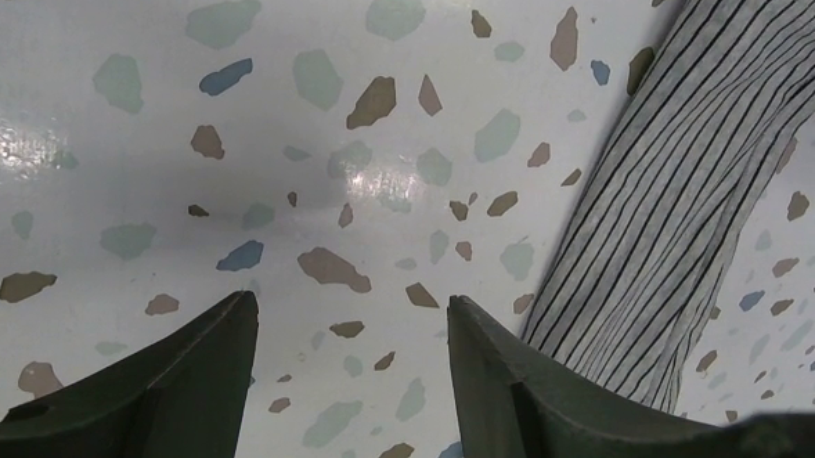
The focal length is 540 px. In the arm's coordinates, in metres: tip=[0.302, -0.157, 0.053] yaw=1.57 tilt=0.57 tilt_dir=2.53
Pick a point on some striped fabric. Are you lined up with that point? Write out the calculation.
Striped fabric: at (696, 143)
Where the gripper would land: (313, 245)
Error right in the picture ≈ 0.165 m
Error up in the picture ≈ 0.024 m
Picture right, in the arm's axes = (cos(yaw), sin(yaw)) = (cos(1.57), sin(1.57)) = (0.001, 1.000)
Picture up, in the arm's axes = (-sin(yaw), cos(yaw)) = (-1.000, 0.001)
Move = error right * picture right + error up * picture up = 0.165 * (0.001, 1.000) + 0.024 * (-1.000, 0.001) = (-0.024, 0.165) m
New position = tip + move = (0.302, -0.157) + (-0.024, 0.165) = (0.278, 0.008) m
Distance to move = sqrt((-0.024)^2 + 0.165^2) = 0.167 m
Lined up (within 0.02 m)? 0.167 >= 0.02, so no
